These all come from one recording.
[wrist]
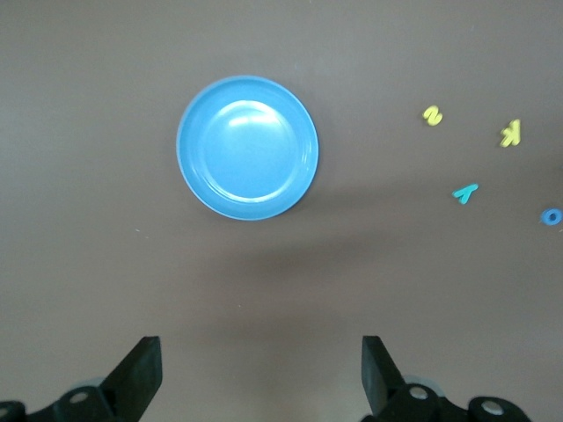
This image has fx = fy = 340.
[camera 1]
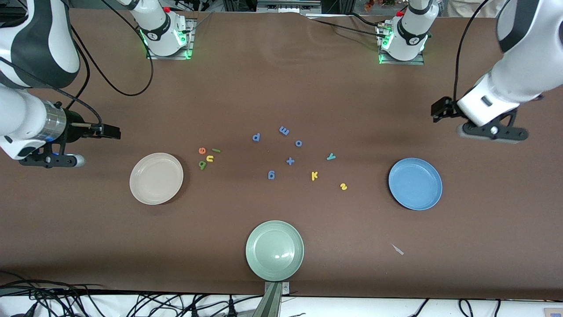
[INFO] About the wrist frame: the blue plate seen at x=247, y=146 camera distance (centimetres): 49
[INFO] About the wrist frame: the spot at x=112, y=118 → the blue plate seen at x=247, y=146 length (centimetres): 20
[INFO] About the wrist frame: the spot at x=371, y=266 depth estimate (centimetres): 53
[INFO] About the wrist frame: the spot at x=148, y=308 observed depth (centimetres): 57
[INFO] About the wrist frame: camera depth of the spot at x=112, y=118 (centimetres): 50
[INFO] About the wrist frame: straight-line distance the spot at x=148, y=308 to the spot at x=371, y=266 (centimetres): 37
